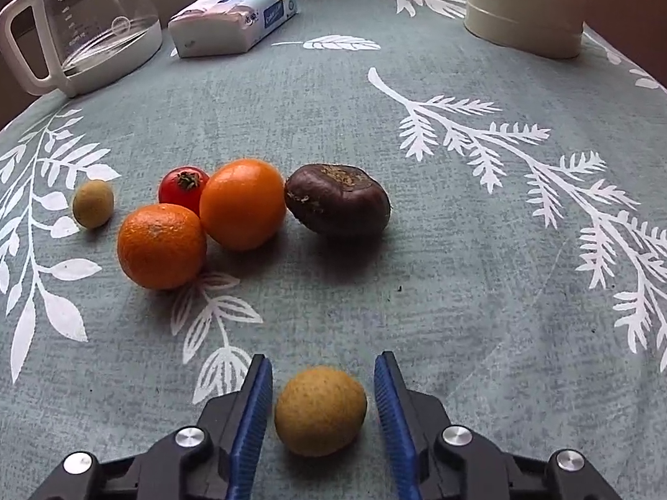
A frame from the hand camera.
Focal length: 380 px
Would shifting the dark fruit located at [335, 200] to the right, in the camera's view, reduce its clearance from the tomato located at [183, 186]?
No.
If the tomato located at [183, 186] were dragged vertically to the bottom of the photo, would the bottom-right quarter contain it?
No.
